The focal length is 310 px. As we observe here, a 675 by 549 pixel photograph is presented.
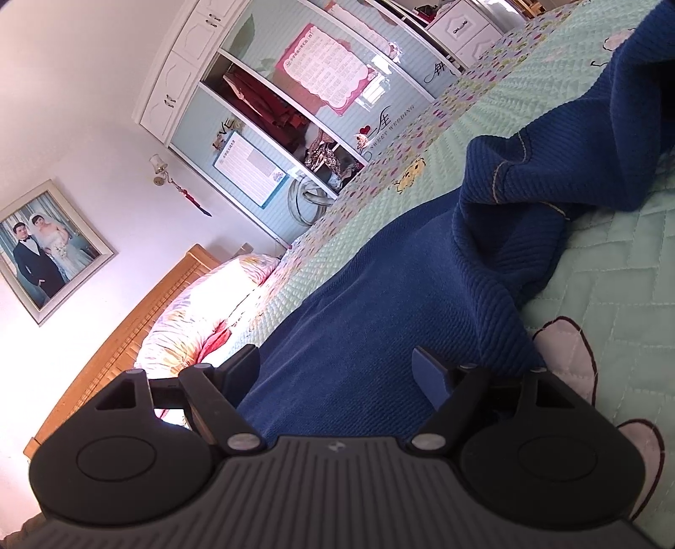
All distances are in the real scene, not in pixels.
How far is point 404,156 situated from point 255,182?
6.397 feet

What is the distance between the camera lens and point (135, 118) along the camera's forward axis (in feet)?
7.338

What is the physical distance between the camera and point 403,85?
5.744 feet

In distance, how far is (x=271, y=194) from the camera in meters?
2.475

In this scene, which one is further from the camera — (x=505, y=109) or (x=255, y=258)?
(x=255, y=258)

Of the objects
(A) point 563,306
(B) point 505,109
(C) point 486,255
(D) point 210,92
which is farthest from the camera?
(D) point 210,92

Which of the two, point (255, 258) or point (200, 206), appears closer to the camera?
point (255, 258)

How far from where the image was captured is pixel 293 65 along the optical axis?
1820 mm

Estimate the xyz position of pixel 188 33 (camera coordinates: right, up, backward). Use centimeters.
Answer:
(-119.9, 191.1, -171.9)

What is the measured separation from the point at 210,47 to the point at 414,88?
5.154 ft

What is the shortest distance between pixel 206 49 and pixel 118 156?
111.6 centimetres

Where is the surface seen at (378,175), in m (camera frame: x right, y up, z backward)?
(0.110, 0.286, -0.874)

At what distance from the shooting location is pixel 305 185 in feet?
7.764

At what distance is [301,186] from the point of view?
2374 millimetres

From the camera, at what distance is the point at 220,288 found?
1.443 m

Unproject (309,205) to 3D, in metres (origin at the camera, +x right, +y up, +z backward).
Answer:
(-0.242, 0.557, -2.455)

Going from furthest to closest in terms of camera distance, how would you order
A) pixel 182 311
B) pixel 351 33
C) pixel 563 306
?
pixel 351 33 > pixel 182 311 > pixel 563 306

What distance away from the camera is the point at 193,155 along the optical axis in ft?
7.916

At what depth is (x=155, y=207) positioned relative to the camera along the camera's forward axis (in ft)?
6.683

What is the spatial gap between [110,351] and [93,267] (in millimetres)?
619

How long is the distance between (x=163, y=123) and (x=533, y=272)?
3.030 m

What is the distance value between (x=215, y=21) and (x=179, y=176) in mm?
1342

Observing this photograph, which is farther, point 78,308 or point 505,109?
point 78,308
